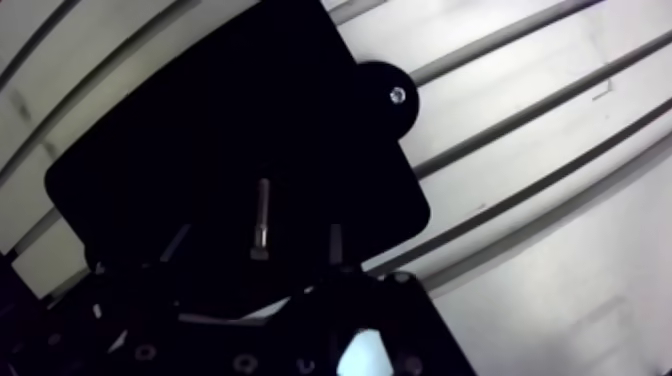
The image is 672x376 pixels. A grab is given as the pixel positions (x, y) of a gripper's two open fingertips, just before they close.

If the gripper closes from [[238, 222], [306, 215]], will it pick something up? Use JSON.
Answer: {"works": false, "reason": "slips"}

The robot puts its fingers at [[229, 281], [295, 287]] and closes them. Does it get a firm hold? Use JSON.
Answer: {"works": false, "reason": "misses"}

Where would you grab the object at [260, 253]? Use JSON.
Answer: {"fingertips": [[215, 249], [307, 239]]}

